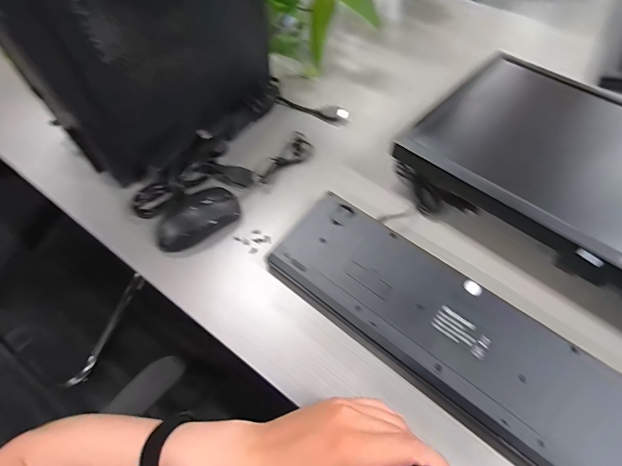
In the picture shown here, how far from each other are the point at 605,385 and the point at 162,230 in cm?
48.8

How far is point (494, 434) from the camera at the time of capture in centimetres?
35.0

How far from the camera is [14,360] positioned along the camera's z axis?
110.8 cm

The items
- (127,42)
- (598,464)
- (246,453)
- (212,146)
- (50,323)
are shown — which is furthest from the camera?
(50,323)

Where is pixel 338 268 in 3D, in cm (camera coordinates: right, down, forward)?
(3.1, 4.0, 42.3)

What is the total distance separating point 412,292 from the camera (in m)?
0.407

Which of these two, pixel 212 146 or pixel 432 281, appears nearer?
pixel 432 281

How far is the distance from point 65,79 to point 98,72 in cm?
3.6

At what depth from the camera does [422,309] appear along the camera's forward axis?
397 millimetres

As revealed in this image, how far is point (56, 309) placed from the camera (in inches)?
46.33

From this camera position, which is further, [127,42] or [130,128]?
[130,128]

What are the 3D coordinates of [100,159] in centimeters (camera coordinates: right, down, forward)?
(-28.2, -9.8, 48.6)

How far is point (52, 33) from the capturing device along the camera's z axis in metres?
0.354

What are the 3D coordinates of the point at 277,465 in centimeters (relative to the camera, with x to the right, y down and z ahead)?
(-2.3, 16.1, 25.6)

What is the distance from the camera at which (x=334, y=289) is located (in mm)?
415

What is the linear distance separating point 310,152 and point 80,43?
0.300m

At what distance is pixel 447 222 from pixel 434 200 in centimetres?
3.2

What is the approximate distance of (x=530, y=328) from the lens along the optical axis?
38.2 centimetres

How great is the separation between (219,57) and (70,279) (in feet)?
3.429

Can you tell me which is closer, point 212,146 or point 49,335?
point 212,146

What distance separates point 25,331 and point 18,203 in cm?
54.5

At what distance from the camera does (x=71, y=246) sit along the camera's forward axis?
44.59 inches

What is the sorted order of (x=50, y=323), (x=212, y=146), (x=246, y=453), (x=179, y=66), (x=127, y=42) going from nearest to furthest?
(x=246, y=453)
(x=127, y=42)
(x=179, y=66)
(x=212, y=146)
(x=50, y=323)
